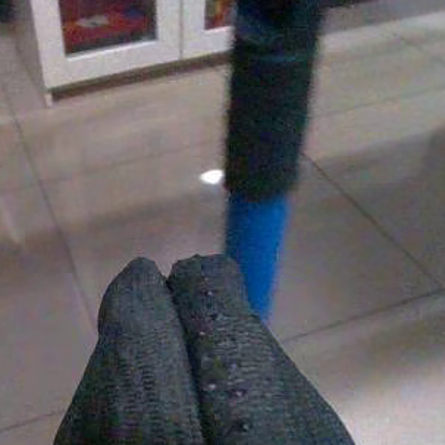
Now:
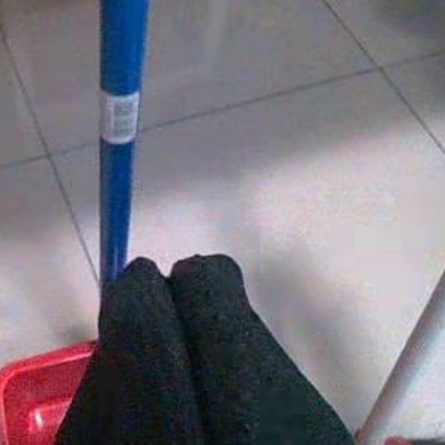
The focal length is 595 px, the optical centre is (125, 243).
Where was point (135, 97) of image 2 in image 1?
hidden
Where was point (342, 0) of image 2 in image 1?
[397, 223]
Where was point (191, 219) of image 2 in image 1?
out of view
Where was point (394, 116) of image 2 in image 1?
out of view
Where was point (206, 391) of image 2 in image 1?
on the gripper
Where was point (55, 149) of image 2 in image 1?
hidden
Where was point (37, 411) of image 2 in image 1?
out of view
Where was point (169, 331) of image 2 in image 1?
on the gripper
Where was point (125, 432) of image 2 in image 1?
on the gripper
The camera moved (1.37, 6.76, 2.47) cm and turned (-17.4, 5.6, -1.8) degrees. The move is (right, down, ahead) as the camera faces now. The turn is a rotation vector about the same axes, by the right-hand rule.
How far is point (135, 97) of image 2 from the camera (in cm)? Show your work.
In image 1: hidden, so can't triangulate
Depth by eye ≈ 26.2 cm
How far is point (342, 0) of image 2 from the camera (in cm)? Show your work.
In image 1: (397, 223)
Lens distortion: small
With the camera's turn undone = (397, 223) rotated by (17.4, -5.6, 1.8) degrees = (345, 47)
Parallax in y = 47 - 0 = 47 px
Pixels from centre = 47 - 243 = -196 px
Depth = (focal length * move down - pixels from centre * move ahead) / parallax = (595 * 6.76 - (-196) * 2.47) / 47 = (4022.2 - (-484.12)) / 47 = 4506.32 / 47 = 95.9 cm
